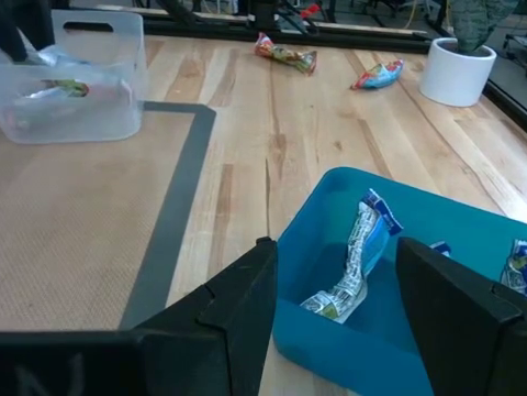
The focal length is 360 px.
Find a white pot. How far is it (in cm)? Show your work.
Pixel: (456, 73)
Edge pixels: (426, 64), (486, 81)
Apparent size = sqrt((486 - 426)^2 + (81 - 64)^2) = 62 px
Actual size ≈ 8.9 cm
Distance = focal length * actual size / apparent size = 360 * 8.9 / 62 = 51.7 cm
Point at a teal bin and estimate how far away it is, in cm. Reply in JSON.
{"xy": [360, 352], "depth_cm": 17.5}
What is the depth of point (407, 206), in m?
0.251
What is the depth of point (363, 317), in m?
0.242
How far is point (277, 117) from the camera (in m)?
0.455
